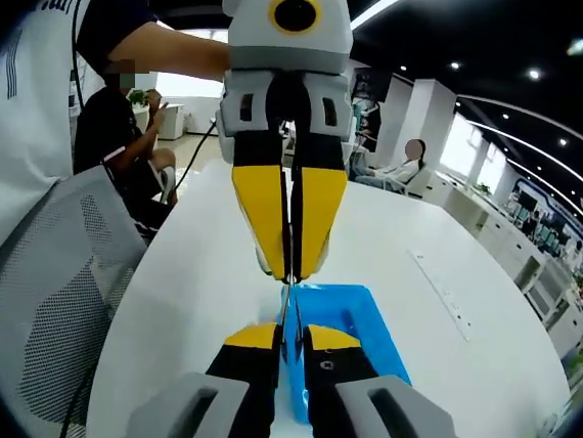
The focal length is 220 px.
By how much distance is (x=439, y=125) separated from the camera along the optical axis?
320.1cm

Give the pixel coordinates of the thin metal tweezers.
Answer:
[284, 308]

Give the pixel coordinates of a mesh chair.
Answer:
(36, 285)

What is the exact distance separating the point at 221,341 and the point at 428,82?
4.670 meters

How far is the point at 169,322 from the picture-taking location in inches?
8.40

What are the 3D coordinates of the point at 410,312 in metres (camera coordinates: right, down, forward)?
(0.212, 0.165, 0.316)

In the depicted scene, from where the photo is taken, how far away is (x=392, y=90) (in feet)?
11.568

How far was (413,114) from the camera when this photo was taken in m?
3.376

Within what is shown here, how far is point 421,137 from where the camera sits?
3.329 meters

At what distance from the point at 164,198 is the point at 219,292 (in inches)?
35.66

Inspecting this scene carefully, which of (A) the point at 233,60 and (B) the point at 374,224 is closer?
(A) the point at 233,60

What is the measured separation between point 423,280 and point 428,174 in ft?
12.361

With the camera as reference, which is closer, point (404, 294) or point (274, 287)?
point (274, 287)

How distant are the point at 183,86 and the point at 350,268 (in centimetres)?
474.1

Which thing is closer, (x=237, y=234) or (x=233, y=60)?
(x=233, y=60)

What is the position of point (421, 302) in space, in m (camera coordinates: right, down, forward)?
(0.254, 0.160, 0.343)

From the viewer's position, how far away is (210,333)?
22.1 cm

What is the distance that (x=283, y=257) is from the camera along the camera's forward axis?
8.6 centimetres

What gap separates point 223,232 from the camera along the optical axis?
1.310ft
